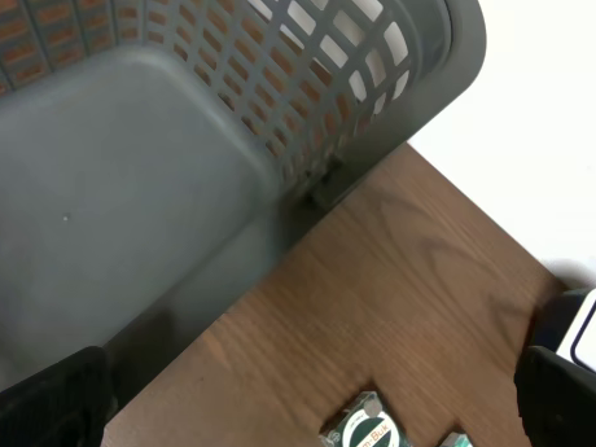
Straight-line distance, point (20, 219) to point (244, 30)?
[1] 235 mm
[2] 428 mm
1
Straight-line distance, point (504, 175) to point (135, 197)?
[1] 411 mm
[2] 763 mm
1
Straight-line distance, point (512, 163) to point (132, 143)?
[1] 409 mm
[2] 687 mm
1
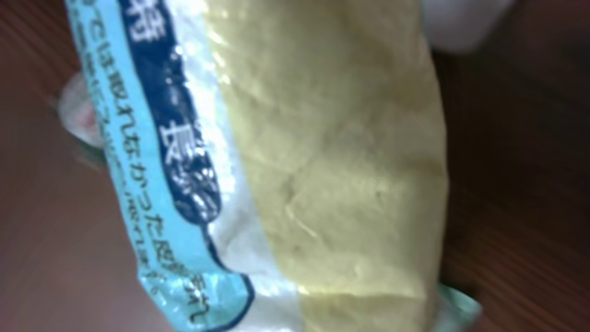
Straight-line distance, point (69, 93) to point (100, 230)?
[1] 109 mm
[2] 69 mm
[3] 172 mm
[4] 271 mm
1
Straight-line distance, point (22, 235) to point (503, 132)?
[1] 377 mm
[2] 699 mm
1
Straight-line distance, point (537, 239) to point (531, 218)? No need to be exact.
13 mm
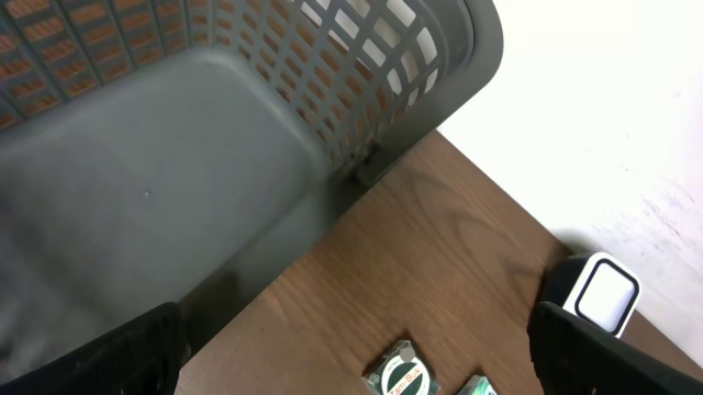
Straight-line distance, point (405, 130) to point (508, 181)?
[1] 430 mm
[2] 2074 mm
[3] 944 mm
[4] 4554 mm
1
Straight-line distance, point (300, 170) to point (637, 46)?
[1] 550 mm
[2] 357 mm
2
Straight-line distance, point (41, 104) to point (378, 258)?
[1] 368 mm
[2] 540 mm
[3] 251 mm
1
